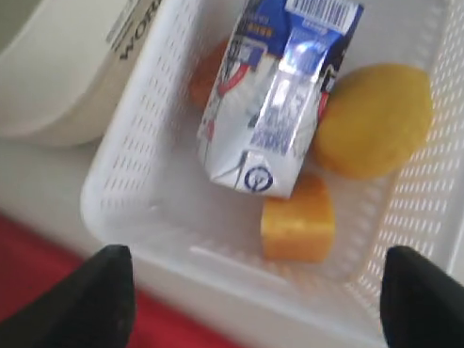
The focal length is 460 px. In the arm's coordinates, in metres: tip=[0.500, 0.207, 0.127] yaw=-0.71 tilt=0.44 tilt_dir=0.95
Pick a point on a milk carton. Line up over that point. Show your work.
Milk carton: pixel (278, 84)
Where the gripper would land: (263, 238)
Error right in the picture ≈ 0.006 m
Error up in the picture ≈ 0.070 m
Picture right, in the arm's axes = (cos(yaw), sin(yaw)) = (cos(-0.71), sin(-0.71)) = (0.758, -0.652)
Picture up, in the arm's axes = (-sin(yaw), cos(yaw)) = (0.652, 0.758)
Move = error right * picture right + error up * picture up = 0.006 * (0.758, -0.652) + 0.070 * (0.652, 0.758) = (0.050, 0.049) m
New position = tip + move = (0.500, 0.207) + (0.050, 0.049) = (0.550, 0.256) m
Length of the move = sqrt(0.050^2 + 0.049^2) = 0.070 m
Lined up before the move (within 0.02 m)? 0.070 >= 0.02, so no
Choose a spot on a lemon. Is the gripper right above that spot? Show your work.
Lemon: pixel (373, 120)
Where the gripper would land: (263, 238)
Error right in the picture ≈ 0.052 m
Error up in the picture ≈ 0.056 m
Picture right, in the arm's axes = (cos(yaw), sin(yaw)) = (cos(-0.71), sin(-0.71)) = (0.758, -0.652)
Picture up, in the arm's axes = (-sin(yaw), cos(yaw)) = (0.652, 0.758)
Move = error right * picture right + error up * picture up = 0.052 * (0.758, -0.652) + 0.056 * (0.652, 0.758) = (0.076, 0.009) m
New position = tip + move = (0.500, 0.207) + (0.076, 0.009) = (0.576, 0.216) m
Length of the move = sqrt(0.076^2 + 0.009^2) = 0.077 m
Lined up (within 0.02 m)? 0.077 >= 0.02, so no
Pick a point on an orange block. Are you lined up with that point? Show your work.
Orange block: pixel (296, 219)
Where the gripper would land: (263, 238)
Error right in the picture ≈ 0.016 m
Error up in the picture ≈ 0.009 m
Picture right, in the arm's axes = (cos(yaw), sin(yaw)) = (cos(-0.71), sin(-0.71)) = (0.758, -0.652)
Picture up, in the arm's axes = (-sin(yaw), cos(yaw)) = (0.652, 0.758)
Move = error right * picture right + error up * picture up = 0.016 * (0.758, -0.652) + 0.009 * (0.652, 0.758) = (0.018, -0.004) m
New position = tip + move = (0.500, 0.207) + (0.018, -0.004) = (0.518, 0.203) m
Length of the move = sqrt(0.018^2 + (-0.004)^2) = 0.018 m
Lined up (within 0.02 m)? 0.018 < 0.02, so yes
